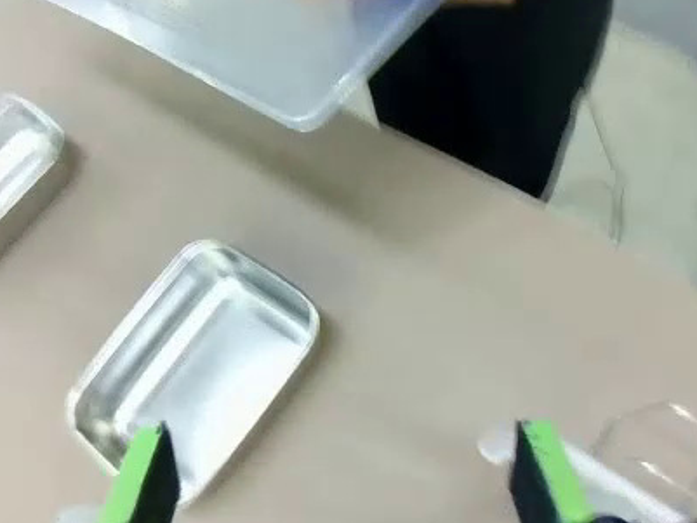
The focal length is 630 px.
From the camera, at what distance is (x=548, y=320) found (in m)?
0.452

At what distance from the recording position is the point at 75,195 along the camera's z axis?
57.7 centimetres

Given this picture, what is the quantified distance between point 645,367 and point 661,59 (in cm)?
145.2

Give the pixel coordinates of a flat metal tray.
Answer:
[247,18]

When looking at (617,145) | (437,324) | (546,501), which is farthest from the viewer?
(617,145)

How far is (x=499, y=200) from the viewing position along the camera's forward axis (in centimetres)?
49.8

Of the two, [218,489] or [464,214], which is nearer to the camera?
[218,489]

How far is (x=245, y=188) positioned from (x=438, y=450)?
275 mm

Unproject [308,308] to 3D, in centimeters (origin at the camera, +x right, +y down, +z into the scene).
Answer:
(-2.9, 3.4, 46.1)

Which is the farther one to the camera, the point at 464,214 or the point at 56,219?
the point at 56,219

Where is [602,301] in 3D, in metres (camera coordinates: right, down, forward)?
(0.192, 0.031, 0.451)

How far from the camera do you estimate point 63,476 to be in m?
0.464

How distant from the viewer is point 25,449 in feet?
1.573

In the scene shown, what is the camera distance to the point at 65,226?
1.849 ft

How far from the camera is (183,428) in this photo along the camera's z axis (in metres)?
0.465

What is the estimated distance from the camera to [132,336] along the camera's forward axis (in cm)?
46.5

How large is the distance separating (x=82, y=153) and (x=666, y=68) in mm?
1547

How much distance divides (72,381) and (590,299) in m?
0.426
